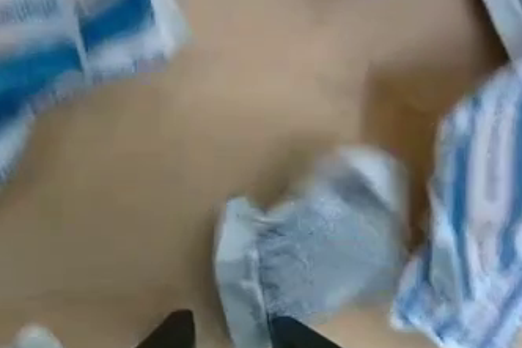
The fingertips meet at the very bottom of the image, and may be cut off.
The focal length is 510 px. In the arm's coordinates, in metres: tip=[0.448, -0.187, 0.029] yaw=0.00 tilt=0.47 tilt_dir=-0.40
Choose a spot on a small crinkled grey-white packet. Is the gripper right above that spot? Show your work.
Small crinkled grey-white packet: at (315, 251)
Going straight down, the gripper lands at: (235, 331)
Offset right in the picture ~ 0.017 m
Offset up in the picture ~ 0.016 m
Picture right, in the arm's axes = (cos(yaw), sin(yaw)) = (cos(0.00), sin(0.00)) = (1.000, 0.000)
Picture up, in the arm's axes = (-sin(yaw), cos(yaw)) = (0.000, 1.000)
Move = offset right * picture right + offset up * picture up = 0.017 * (1.000, 0.000) + 0.016 * (0.000, 1.000) = (0.017, 0.016) m
Goal = tip + move = (0.448, -0.187) + (0.017, 0.016) = (0.465, -0.171) m
Length of the move = sqrt(0.017**2 + 0.016**2) = 0.023 m
Lined up (within 0.02 m)? 0.023 >= 0.02, so no
